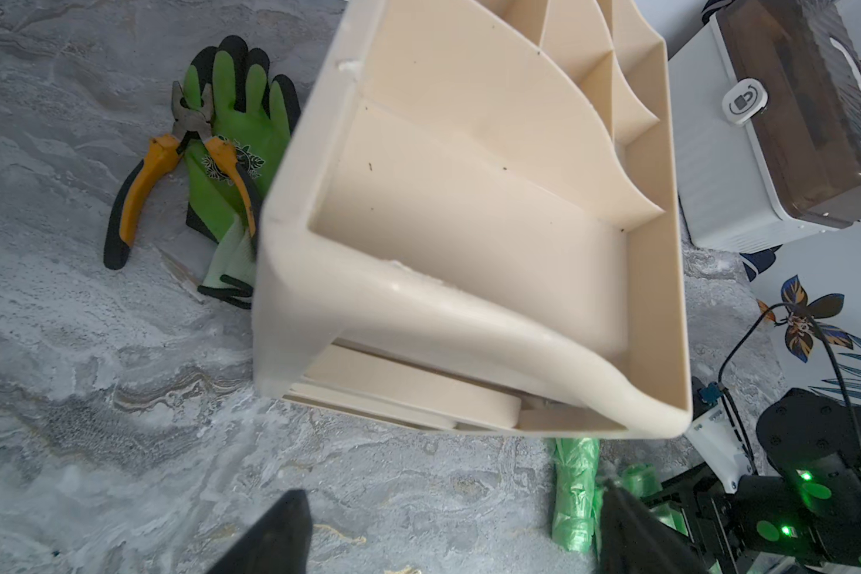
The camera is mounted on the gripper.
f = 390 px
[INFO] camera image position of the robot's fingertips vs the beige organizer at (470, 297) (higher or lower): lower
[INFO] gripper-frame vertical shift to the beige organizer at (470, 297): 5 cm up
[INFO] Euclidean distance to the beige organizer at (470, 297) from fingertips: 5 cm
